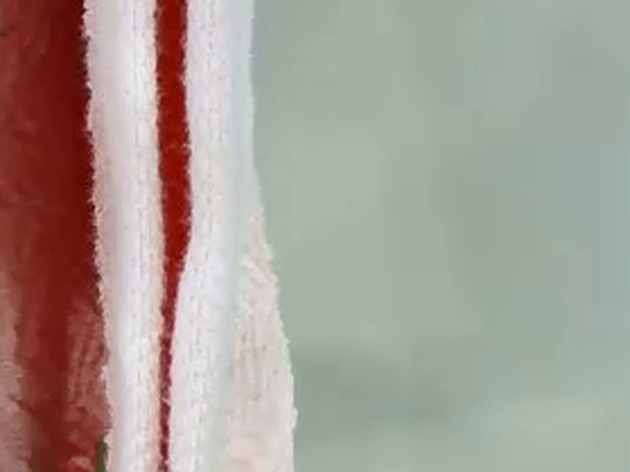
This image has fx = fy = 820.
### Could you estimate how far point (x=464, y=436) is from the camera? No need to be exact.
55 cm.

### From where this photo was taken, how far away is point (x=495, y=425)? No need to be exact.
55 cm.

### How far back from the lens is point (x=572, y=23)? No need to be exact.
50 cm.

